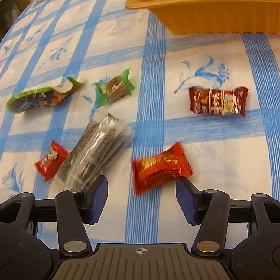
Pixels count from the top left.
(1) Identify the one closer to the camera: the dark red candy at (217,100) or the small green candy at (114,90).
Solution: The dark red candy is closest.
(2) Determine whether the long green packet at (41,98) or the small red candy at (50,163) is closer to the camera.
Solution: That's the small red candy.
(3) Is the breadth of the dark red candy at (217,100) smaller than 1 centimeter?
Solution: no
